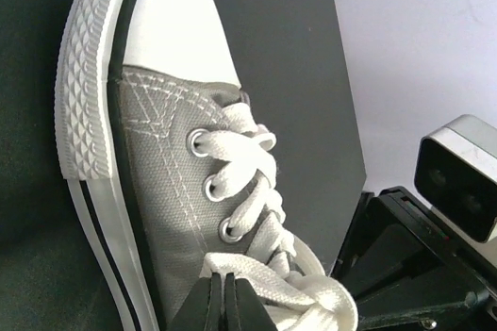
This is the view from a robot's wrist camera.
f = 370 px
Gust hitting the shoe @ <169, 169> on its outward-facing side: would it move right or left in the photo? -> right
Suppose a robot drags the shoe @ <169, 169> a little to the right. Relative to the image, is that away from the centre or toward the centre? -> toward the centre
